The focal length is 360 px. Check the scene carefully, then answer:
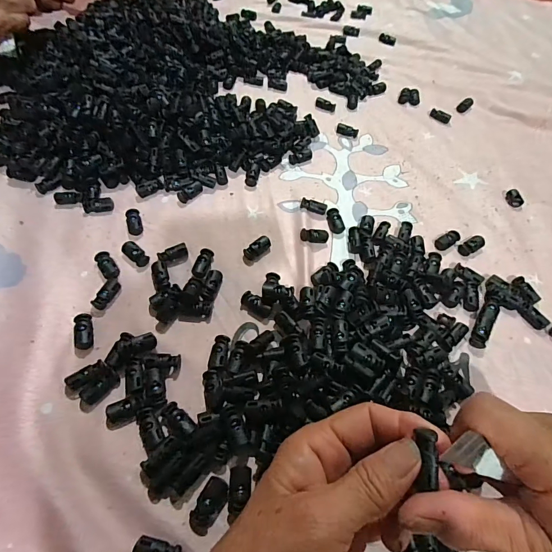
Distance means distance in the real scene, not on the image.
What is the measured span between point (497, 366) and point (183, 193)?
0.331 metres

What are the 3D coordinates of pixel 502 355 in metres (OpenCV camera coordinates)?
(0.192, 0.066, 0.307)

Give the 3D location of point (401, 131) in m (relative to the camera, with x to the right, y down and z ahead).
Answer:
(0.161, -0.186, 0.460)

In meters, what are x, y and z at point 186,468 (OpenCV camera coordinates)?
(-0.059, 0.127, 0.247)

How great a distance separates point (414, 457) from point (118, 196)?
13.90 inches

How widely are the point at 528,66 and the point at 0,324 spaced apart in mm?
760

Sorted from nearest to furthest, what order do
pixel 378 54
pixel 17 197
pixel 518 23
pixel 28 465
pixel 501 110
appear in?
pixel 28 465 < pixel 17 197 < pixel 501 110 < pixel 378 54 < pixel 518 23

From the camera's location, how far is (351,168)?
415mm

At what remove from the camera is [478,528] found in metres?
0.164

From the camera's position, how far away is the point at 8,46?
42.1cm

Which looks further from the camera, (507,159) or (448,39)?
(448,39)

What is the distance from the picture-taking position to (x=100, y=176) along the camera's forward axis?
37.7 centimetres

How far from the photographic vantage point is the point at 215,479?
9.75 inches

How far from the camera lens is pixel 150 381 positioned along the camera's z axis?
27.5 centimetres

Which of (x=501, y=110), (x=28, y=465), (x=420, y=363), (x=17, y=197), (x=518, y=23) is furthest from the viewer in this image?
(x=518, y=23)

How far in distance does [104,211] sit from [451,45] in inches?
23.11

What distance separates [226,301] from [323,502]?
0.622 feet

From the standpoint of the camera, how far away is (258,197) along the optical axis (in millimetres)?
388

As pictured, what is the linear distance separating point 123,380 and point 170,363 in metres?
0.036

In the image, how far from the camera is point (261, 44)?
51.5 cm

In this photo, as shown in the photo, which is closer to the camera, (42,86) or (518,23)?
(42,86)

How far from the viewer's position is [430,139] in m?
0.454
